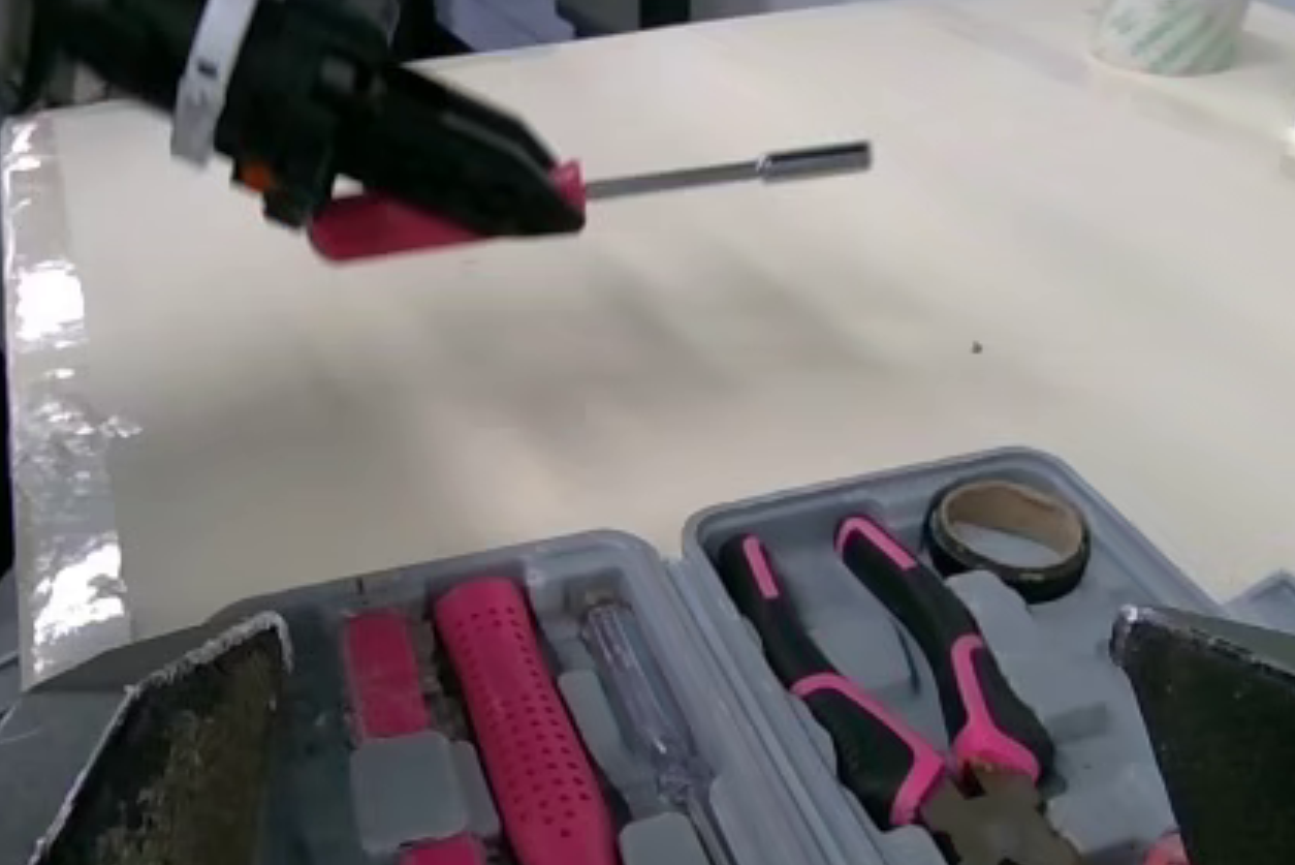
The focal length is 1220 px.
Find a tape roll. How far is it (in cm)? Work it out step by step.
Location: (1175, 17)
Opposite edges: (1104, 1), (1240, 32)
Apparent span = √((1240 - 1104)² + (32 - 1)²) = 139 px
Physical span ≈ 7.4 cm
Depth = focal length · physical span / apparent span = 1220 · 7.4 / 139 = 64.9 cm
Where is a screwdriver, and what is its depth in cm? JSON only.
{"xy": [354, 227], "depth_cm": 37.1}
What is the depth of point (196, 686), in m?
0.081
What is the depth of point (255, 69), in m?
0.316
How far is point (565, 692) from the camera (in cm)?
29.5
